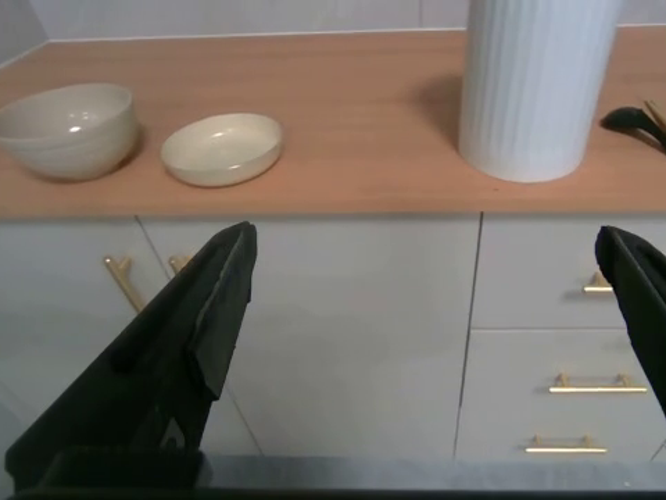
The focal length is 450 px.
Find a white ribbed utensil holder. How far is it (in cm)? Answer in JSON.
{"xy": [541, 40], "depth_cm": 33.6}
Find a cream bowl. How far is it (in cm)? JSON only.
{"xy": [224, 147], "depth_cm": 48.2}
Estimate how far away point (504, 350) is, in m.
0.578
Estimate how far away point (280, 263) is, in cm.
47.9
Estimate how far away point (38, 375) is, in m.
0.664
